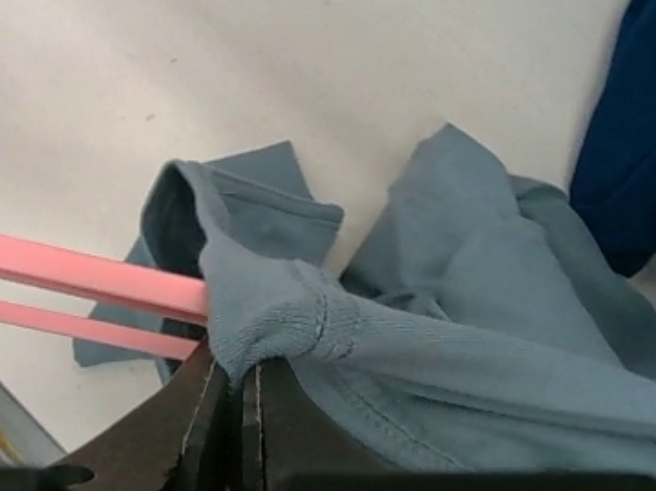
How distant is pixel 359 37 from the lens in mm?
506

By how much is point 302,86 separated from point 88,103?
0.155 meters

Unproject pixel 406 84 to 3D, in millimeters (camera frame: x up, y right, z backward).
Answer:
(110, 53, -498)

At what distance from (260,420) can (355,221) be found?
39.1 cm

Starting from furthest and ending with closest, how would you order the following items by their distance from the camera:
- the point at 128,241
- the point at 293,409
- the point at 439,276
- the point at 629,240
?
1. the point at 128,241
2. the point at 629,240
3. the point at 439,276
4. the point at 293,409

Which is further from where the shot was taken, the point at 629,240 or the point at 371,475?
the point at 629,240

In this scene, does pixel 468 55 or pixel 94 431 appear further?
pixel 468 55

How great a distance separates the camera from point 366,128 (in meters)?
0.493

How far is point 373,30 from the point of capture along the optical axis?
0.506 m

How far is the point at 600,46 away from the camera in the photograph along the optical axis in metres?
0.497

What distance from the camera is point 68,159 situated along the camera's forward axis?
0.498 m

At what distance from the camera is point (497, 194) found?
14.03 inches

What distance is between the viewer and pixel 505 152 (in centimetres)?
48.6

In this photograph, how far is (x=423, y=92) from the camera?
0.496 meters

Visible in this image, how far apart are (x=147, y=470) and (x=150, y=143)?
44.8 centimetres

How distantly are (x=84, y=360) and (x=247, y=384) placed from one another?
39.0cm

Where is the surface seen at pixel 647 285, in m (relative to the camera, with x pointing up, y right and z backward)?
(-0.026, 0.200, -0.465)

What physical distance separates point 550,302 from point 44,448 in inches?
13.32

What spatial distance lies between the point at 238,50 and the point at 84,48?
0.114 meters

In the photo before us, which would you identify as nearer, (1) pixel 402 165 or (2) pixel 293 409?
(2) pixel 293 409

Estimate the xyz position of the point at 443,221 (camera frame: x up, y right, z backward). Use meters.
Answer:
(0.011, 0.055, -0.350)

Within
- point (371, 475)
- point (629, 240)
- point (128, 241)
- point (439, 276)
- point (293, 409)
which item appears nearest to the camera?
point (371, 475)

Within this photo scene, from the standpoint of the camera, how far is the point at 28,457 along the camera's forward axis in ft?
1.515
